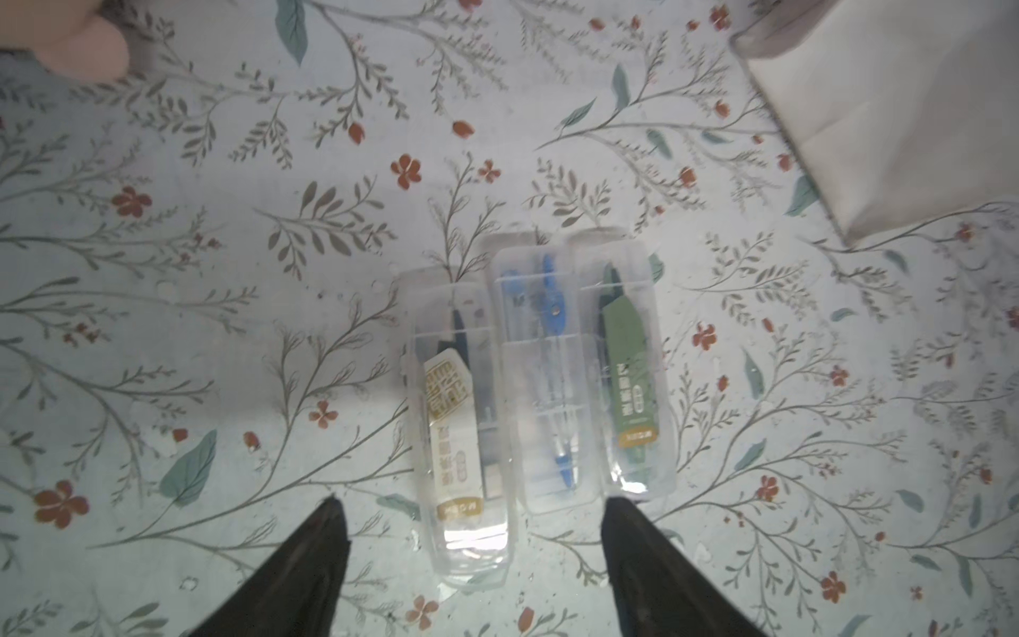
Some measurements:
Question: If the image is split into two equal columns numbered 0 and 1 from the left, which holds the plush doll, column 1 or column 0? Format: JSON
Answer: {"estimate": "column 0"}

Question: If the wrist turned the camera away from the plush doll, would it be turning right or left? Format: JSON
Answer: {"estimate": "right"}

